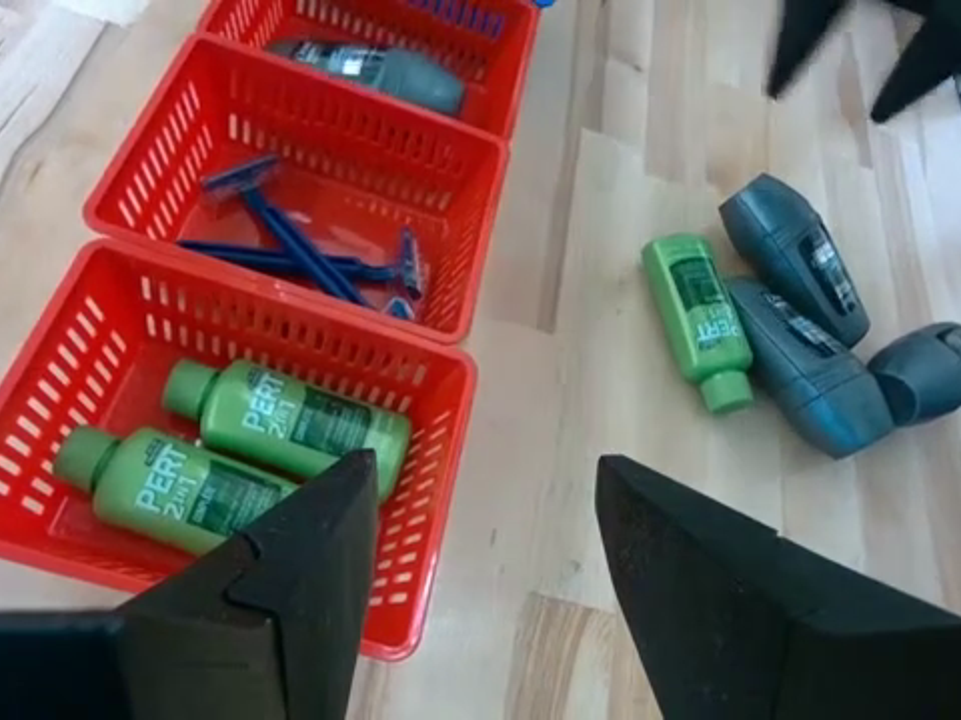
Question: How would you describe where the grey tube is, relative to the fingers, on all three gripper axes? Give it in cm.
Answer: About 3.2 cm to the left, 8.2 cm up and 24.9 cm forward.

